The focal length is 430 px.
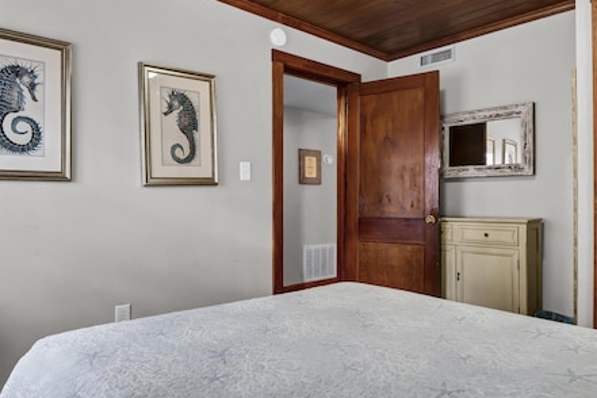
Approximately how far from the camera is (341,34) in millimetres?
3681

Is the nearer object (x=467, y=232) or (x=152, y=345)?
(x=152, y=345)

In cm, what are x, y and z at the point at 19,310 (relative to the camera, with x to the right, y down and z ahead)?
(-135, 54, 207)

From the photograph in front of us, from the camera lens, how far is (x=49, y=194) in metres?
2.17

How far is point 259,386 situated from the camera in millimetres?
882

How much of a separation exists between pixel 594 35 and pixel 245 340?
243cm

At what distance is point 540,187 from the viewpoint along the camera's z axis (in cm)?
330

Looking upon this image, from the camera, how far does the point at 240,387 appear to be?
0.88m

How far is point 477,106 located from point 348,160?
3.82ft

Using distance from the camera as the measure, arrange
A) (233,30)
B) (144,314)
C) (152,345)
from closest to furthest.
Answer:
(152,345) < (144,314) < (233,30)

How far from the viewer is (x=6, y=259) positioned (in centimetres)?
204

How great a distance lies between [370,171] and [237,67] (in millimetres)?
1485

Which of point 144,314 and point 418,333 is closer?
point 418,333

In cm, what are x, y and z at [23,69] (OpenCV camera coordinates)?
(-134, -63, 211)

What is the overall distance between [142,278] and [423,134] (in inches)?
93.2

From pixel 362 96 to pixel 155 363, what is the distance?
326 centimetres

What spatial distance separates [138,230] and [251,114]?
1.13m

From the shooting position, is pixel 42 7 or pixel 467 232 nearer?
pixel 42 7

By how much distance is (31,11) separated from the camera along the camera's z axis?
216 centimetres

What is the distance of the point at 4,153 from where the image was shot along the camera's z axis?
6.70 feet

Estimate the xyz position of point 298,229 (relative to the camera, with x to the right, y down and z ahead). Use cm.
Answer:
(0, 38, 529)

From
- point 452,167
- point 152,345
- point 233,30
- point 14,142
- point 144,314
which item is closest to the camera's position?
point 152,345

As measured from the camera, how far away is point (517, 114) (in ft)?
11.2
